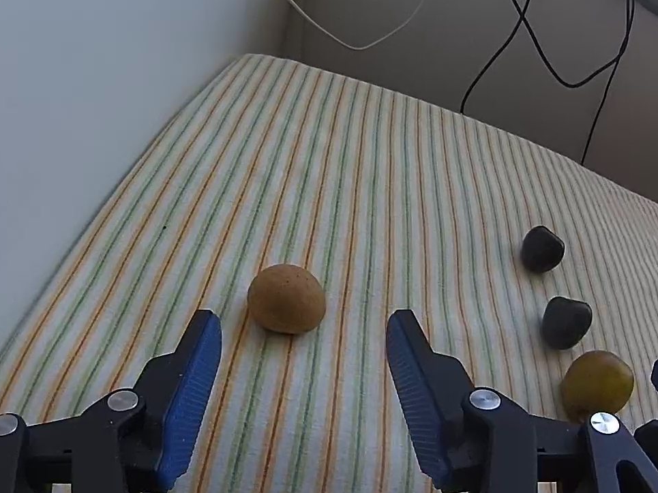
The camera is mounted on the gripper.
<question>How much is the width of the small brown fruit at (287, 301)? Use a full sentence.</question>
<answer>The small brown fruit at (287, 301) is approximately 2.7 centimeters in width.</answer>
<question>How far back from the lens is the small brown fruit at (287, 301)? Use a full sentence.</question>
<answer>The small brown fruit at (287, 301) appears at a camera distance of 14.0 centimeters.</answer>
